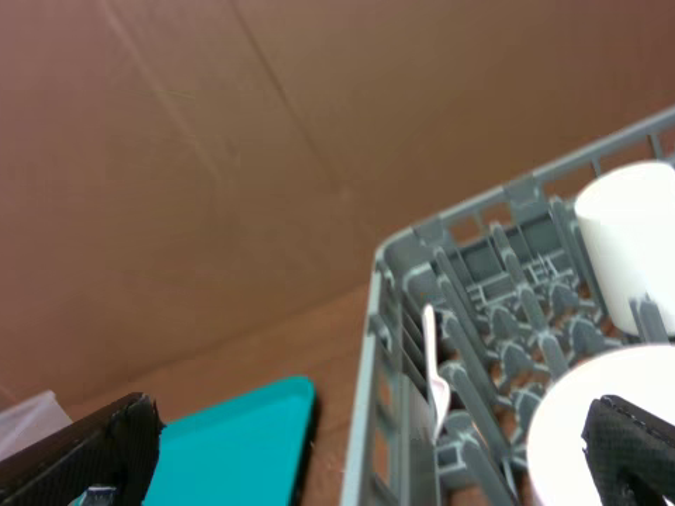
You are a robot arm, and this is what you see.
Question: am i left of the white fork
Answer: yep

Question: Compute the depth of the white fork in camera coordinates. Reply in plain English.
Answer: From where the picture was taken, the white fork is about 358 mm away.

